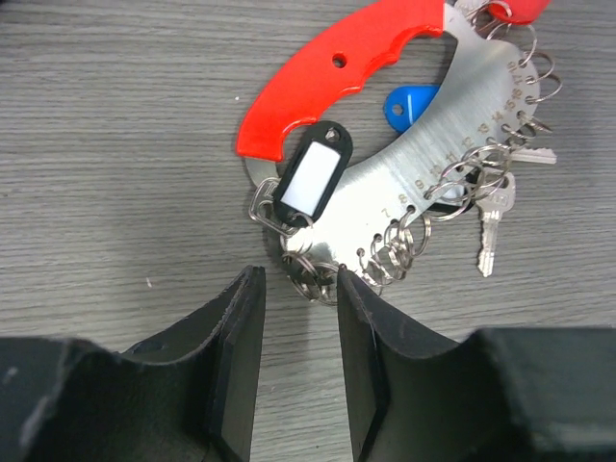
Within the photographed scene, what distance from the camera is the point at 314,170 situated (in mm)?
158

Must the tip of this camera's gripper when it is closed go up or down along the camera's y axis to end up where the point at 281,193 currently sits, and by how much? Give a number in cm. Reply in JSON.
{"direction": "up", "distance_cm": 3.4}

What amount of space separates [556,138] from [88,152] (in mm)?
221

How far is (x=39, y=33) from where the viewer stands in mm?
144

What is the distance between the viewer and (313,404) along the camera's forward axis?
16.7 cm

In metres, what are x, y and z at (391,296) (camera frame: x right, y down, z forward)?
(0.038, 0.029, 0.174)

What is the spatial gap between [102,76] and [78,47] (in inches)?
0.54

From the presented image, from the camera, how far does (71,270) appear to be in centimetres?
14.6

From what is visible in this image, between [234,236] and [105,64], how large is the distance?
0.085 meters

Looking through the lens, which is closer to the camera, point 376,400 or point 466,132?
point 376,400

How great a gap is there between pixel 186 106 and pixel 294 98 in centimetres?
4.5

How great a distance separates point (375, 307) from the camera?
0.103 meters

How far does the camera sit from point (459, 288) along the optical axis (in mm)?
182

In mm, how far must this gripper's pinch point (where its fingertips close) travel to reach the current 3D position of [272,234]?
25

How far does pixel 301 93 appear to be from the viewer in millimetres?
158

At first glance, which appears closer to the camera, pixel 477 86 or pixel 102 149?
pixel 102 149

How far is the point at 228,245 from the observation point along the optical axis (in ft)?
0.522

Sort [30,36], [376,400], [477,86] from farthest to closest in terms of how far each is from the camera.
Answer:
[477,86], [30,36], [376,400]

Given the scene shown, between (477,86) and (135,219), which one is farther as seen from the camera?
(477,86)

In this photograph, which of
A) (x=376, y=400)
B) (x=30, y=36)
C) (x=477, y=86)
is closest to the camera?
(x=376, y=400)

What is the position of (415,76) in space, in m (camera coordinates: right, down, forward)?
(0.050, -0.073, 0.177)

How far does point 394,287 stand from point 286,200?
65 millimetres

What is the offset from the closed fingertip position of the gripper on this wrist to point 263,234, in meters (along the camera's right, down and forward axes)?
(-0.016, -0.018, 0.013)

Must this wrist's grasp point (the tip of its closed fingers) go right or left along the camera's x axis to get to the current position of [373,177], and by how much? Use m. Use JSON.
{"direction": "right", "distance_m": 0.032}

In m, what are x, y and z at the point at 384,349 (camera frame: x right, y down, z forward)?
(0.014, 0.022, 0.071)

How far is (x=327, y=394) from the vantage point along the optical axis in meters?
0.168

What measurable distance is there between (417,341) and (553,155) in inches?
6.57
